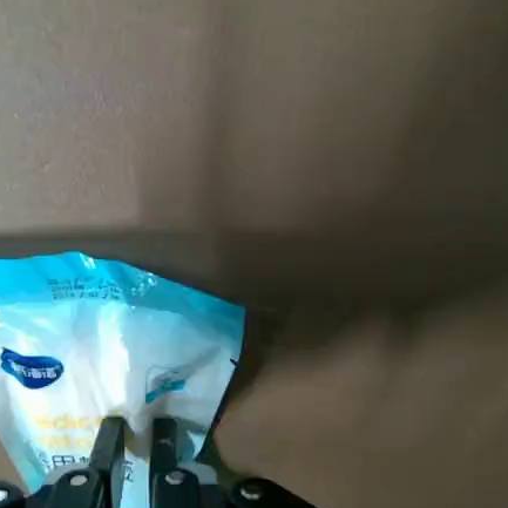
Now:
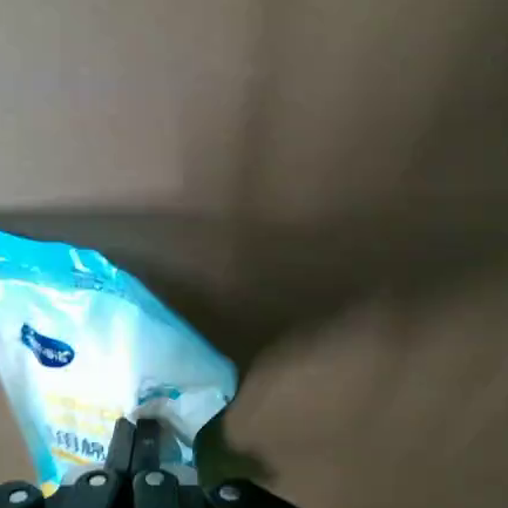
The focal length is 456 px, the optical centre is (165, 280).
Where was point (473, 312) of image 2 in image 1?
[449, 299]
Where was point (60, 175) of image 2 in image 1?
out of view
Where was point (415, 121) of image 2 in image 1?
[362, 76]
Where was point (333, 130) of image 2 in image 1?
[268, 91]
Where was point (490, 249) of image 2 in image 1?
[463, 226]
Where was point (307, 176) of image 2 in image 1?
[245, 147]
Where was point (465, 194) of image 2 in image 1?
[428, 162]
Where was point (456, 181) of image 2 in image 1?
[417, 147]
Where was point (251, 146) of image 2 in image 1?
[175, 113]
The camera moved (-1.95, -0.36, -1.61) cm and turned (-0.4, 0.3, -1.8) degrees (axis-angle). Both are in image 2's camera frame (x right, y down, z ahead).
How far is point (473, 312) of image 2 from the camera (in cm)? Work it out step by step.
Same point in image 1: (449, 299)
Lens distortion: small
Corrected for the turn = (449, 299) rotated by (0.4, -0.3, 1.8) degrees = (445, 305)
Shift in x = 445 - 473 = -28 px
Pixels from centre = 445 - 165 = 280 px
Depth = (focal length * move right - pixels from centre * move ahead) / shift = (456 * (-1.95) - 280 * (-1.61)) / (-28) = (-889.2 - (-450.8)) / (-28) = -438.4 / (-28) = 15.7 cm
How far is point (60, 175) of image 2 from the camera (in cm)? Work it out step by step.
Same point in image 1: out of view, so can't triangulate
Depth ≈ 12.6 cm
